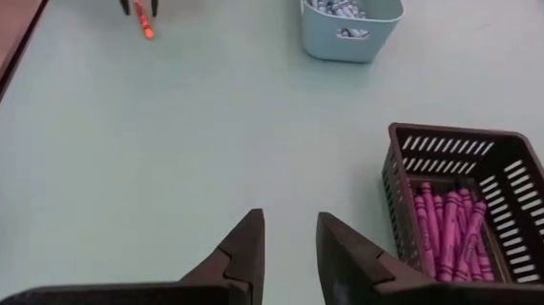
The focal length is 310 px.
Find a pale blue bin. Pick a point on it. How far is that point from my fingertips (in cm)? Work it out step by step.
Where the fingertips would meet: at (293, 225), depth ≈ 10.9 cm
Pale blue bin: at (326, 47), depth ≈ 34.0 cm
Forward = object depth − fingertip depth = 34.0 − 10.9 = 23.1 cm
Right of the fingertips ≈ 5.9 cm
Down from the fingertips ≈ -15.7 cm
Total distance = √(forward² + right² + down²) = √(23.1² + 5.9² + (-15.7)²) = 28.5 cm
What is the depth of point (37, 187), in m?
0.246
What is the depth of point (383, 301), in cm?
5.9
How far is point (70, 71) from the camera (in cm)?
31.4
